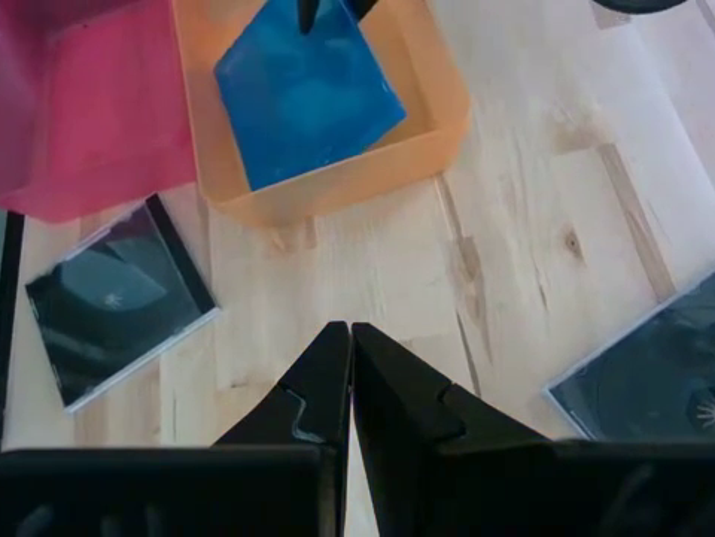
Query: Horizontal direction for moving the blue case near column 312, row 103 to the pink tray near column 87, row 134? (left/right)
Result: left
Query: quick one: does the frosted orange plastic tray near column 414, row 151 move right or left to get to the pink tray near column 87, row 134?
Result: left
Query: If the robot picked up the pink tray near column 87, row 134 and set it down at the frosted orange plastic tray near column 414, row 151, would the object move farther from the camera or closer to the camera?
Result: closer
